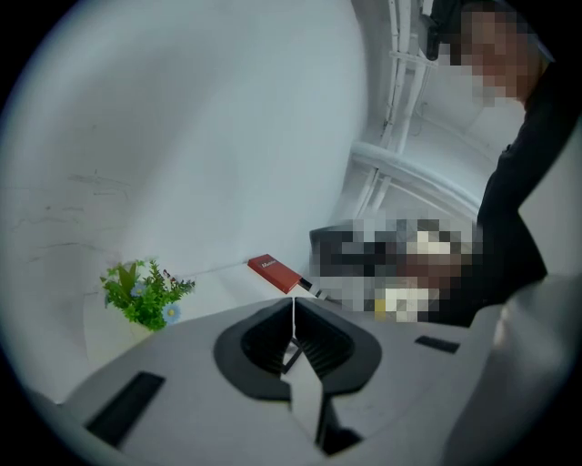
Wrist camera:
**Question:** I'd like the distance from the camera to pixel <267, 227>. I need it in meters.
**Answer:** Its depth is about 0.739 meters.

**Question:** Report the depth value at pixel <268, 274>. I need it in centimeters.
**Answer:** It's roughly 63.3 centimeters from the lens.

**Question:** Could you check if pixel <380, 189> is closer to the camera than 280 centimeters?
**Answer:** yes

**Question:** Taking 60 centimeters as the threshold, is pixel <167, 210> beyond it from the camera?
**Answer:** no

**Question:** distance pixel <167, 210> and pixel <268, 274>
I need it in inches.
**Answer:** Somewhere around 19.0 inches.

